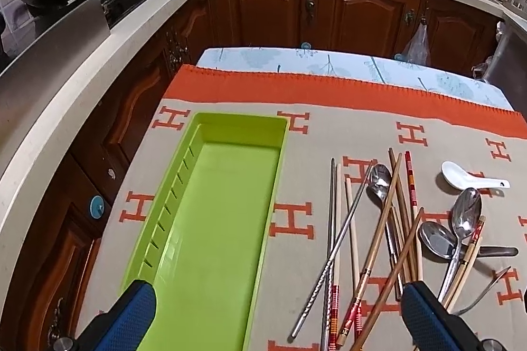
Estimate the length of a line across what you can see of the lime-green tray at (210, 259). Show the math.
Real size ≈ 12.2 cm
Edge pixels: (137, 241), (261, 264)
Size in the image = √((261 − 137)² + (264 − 241)²) = 126 px
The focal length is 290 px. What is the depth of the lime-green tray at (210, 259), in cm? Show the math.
Distance from the camera = focal length × real size ÷ size in the image = 290 × 12.2 ÷ 126 = 28.1 cm
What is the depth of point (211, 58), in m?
0.513
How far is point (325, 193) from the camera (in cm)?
33.0
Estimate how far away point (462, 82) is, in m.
0.494
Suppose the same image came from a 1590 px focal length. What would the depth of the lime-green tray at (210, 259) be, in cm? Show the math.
Distance from the camera = focal length × real size ÷ size in the image = 1590 × 12.2 ÷ 126 = 154.0 cm
